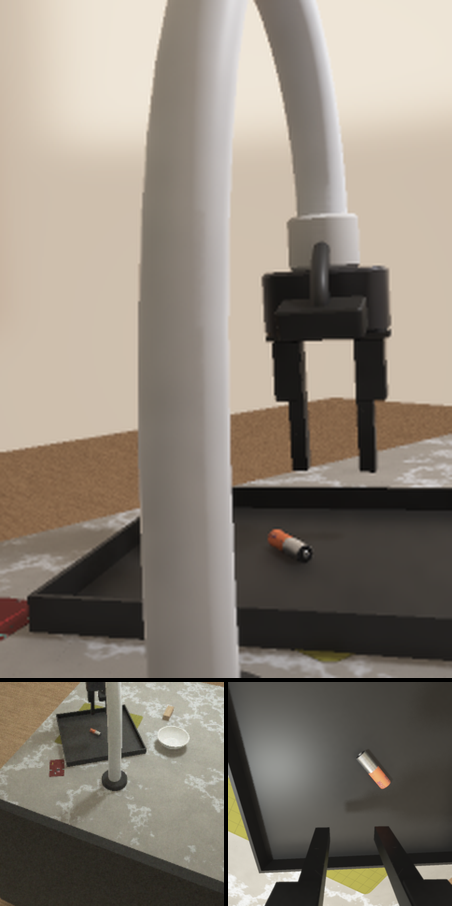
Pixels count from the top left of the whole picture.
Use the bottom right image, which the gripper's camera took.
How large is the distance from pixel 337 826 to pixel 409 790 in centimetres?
11.1

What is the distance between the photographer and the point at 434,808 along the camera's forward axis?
0.638 ft

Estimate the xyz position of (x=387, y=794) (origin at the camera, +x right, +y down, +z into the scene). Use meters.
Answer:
(0.065, 0.001, 0.187)

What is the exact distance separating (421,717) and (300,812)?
18.9 cm

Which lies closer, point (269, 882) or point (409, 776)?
point (409, 776)

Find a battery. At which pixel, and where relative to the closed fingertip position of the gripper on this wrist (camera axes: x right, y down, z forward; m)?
[373,769], offset (0.027, -0.067, 0.022)

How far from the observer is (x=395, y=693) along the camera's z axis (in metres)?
0.149

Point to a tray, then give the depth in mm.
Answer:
[323, 776], 177 mm

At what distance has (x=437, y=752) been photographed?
17.0cm

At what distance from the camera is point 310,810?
193 mm

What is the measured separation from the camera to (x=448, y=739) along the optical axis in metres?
0.165

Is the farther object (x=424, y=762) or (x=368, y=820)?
(x=368, y=820)

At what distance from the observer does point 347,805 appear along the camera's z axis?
0.626ft

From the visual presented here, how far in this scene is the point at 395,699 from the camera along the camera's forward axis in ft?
0.494

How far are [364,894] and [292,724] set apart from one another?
0.299m

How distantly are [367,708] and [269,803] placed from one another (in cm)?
16.9

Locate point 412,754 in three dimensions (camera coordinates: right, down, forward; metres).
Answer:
(0.089, -0.049, 0.170)

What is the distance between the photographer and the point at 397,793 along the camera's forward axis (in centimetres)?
18.6
